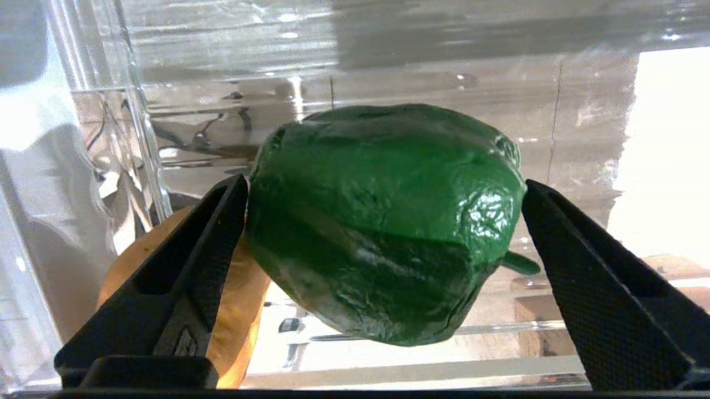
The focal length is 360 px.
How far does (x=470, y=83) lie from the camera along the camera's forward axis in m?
0.203

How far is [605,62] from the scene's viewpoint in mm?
191

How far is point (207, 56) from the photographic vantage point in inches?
7.88

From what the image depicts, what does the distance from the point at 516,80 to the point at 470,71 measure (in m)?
0.027

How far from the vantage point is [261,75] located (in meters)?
0.202

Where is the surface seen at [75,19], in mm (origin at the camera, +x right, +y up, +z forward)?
(-151, 98, 191)

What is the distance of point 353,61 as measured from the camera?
7.80 inches

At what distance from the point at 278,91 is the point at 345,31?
1.97 inches

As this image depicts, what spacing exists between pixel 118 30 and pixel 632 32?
278mm

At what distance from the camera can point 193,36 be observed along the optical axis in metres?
0.196

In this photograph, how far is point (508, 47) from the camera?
192 mm

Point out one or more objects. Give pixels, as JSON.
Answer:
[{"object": "glossy green pepper", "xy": [383, 221]}]

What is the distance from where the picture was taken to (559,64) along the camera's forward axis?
0.193 m

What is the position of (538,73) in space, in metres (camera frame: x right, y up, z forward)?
(0.102, 0.070, 0.196)

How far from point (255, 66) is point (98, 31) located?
0.289 feet
